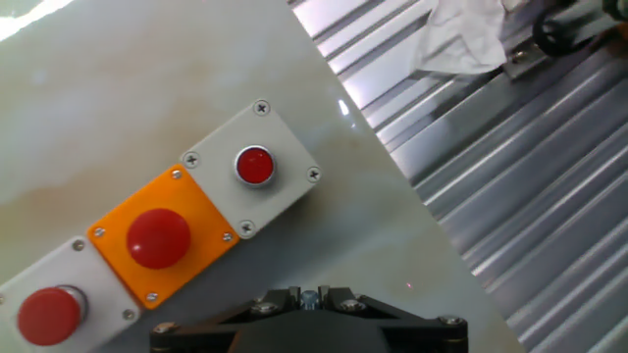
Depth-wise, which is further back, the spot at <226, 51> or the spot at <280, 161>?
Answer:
The spot at <226, 51>.
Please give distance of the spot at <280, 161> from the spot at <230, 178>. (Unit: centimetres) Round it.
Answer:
4cm.
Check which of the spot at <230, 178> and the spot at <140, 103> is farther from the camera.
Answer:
The spot at <140, 103>.
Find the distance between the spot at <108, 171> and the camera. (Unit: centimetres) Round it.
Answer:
36cm.
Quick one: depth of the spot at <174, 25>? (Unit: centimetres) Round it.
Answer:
38cm.
